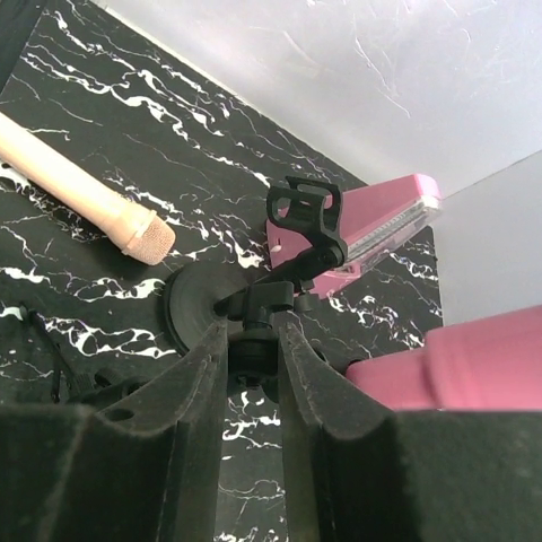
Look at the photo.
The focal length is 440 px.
The side offset from the fingertips to the beige microphone at 145,237 works out to 10.0cm to the left.
From the lens, the beige microphone at 145,237 is about 40.2cm away.
